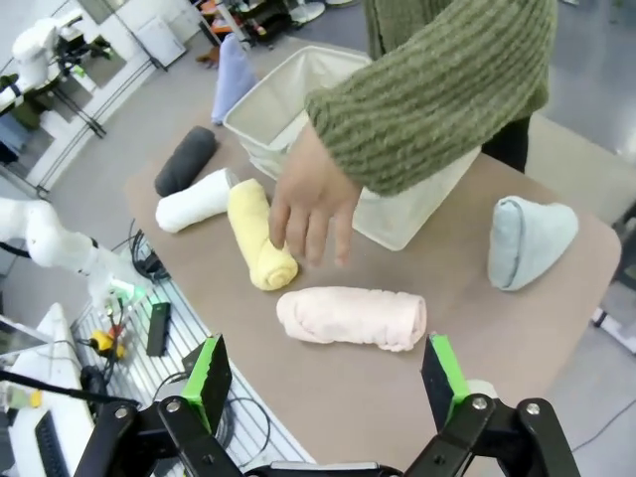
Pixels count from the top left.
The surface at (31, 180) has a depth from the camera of one hundred twenty-five inches.
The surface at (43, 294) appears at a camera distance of ninety-nine inches.
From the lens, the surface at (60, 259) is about thirty inches away.
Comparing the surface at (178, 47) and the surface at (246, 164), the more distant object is the surface at (178, 47).
